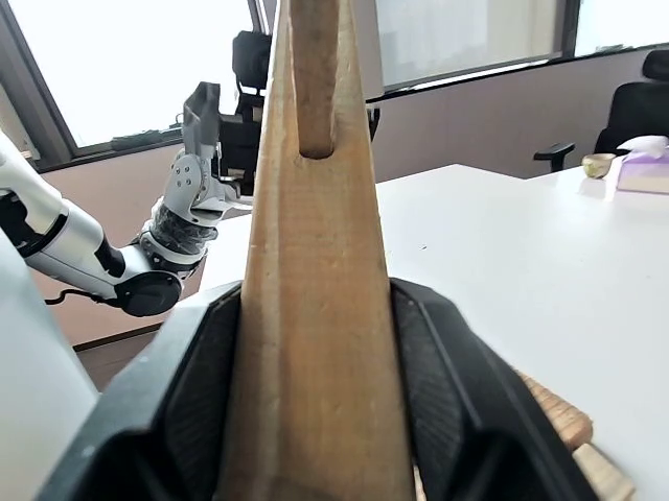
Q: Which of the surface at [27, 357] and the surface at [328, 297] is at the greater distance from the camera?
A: the surface at [27, 357]
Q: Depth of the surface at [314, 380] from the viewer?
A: 7.3 centimetres
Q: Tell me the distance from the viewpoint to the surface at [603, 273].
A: 40.8 centimetres
